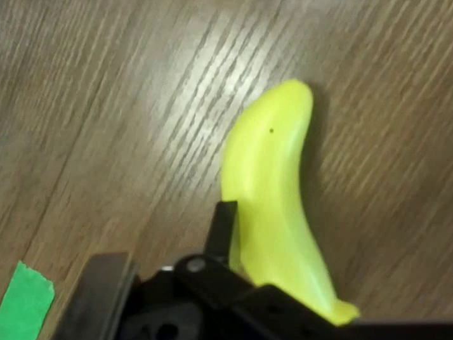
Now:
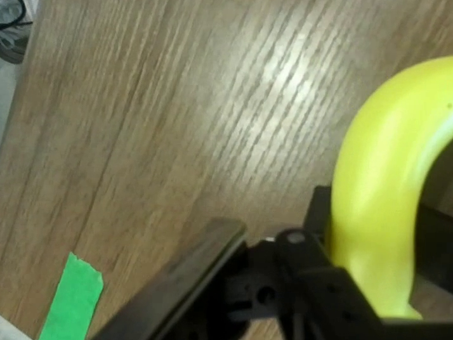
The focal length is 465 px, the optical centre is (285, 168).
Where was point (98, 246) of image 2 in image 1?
[49, 254]
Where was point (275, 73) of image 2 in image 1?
[237, 86]
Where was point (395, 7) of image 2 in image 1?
[348, 31]
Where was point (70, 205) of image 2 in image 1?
[21, 211]
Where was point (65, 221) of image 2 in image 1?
[15, 227]
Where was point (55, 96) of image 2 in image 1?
[8, 100]
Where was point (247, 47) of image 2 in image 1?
[210, 60]
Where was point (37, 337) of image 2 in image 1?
out of view
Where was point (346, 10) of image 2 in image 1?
[304, 31]
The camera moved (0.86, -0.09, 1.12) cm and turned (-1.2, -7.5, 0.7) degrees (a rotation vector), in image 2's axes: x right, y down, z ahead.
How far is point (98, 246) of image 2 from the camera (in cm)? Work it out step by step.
Match in image 1: (49, 254)
Lens distortion: small
With the camera's turn undone = (49, 254) rotated by (1.2, 7.5, -0.7) degrees = (123, 242)
Parallax in x = 123 − 98 = 25 px
Pixels from centre = 123 − 285 = -162 px
Depth = (focal length × move right − pixels from centre × move ahead) / parallax = (465 × 0.86 − (-162) × 1.12) / 25 = (399.9 − (-181.44)) / 25 = 581.34 / 25 = 23.3 cm
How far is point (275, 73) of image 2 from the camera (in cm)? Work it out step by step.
Match in image 1: (237, 86)
Lens distortion: small
With the camera's turn undone = (237, 86) rotated by (1.2, 7.5, -0.7) degrees = (297, 77)
Parallax in x = 297 − 275 = 22 px
Pixels from centre = 297 − 285 = 12 px
Depth = (focal length × move right − pixels from centre × move ahead) / parallax = (465 × 0.86 − 12 × 1.12) / 22 = (399.9 − 13.44) / 22 = 386.46 / 22 = 17.6 cm
